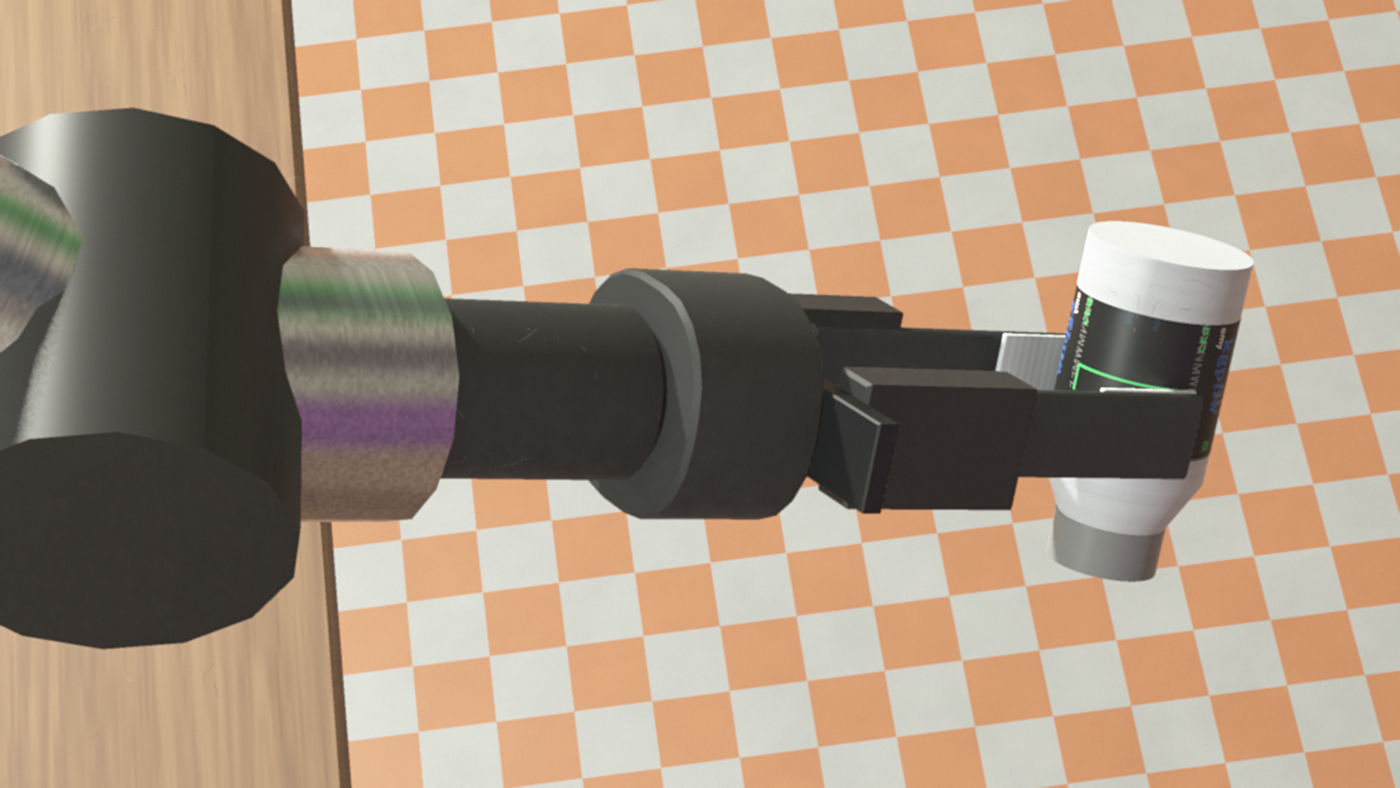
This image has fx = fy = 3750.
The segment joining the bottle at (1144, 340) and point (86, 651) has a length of 57 cm.
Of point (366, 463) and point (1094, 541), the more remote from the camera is point (1094, 541).
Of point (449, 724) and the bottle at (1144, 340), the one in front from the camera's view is the bottle at (1144, 340).
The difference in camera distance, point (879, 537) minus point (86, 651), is 102 cm.
